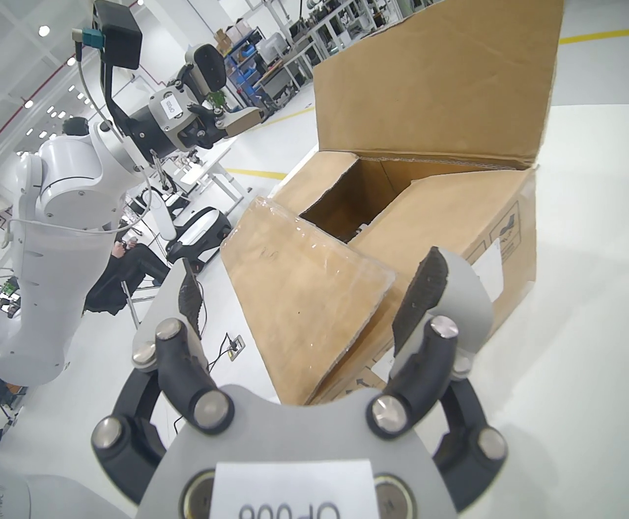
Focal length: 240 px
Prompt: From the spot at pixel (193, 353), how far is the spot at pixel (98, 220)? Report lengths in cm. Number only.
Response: 33.1

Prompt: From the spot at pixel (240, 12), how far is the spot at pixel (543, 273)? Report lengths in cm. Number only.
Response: 680.8

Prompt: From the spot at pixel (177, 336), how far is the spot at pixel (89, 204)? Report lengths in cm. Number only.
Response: 31.1

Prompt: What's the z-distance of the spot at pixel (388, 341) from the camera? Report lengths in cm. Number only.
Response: 14.7

